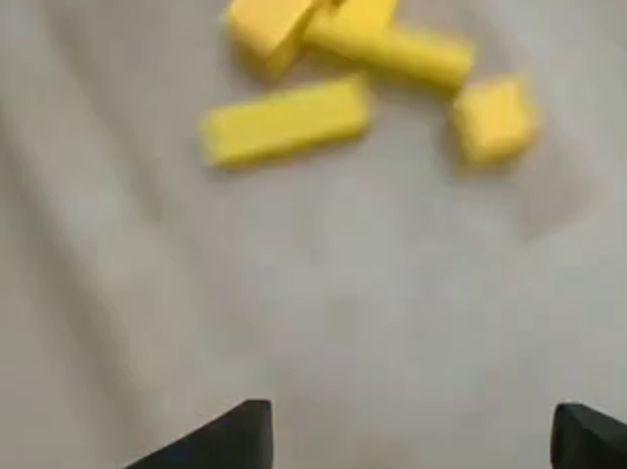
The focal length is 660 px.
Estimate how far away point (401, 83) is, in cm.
32.5
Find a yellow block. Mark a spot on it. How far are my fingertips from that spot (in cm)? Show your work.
Where the fingertips would meet: pixel (422, 421), depth ≈ 10.9 cm
Yellow block: pixel (272, 126), depth ≈ 30.2 cm
Ahead = object depth - fingertip depth = 30.2 - 10.9 = 19.3 cm
Right of the fingertips ≈ -5.1 cm
Down from the fingertips ≈ -10.3 cm
Total distance = sqrt(ahead^2 + right^2 + down^2) = sqrt(19.3^2 + (-5.1)^2 + (-10.3)^2) = 22.5 cm
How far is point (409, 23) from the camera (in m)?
0.329
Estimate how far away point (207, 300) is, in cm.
30.5
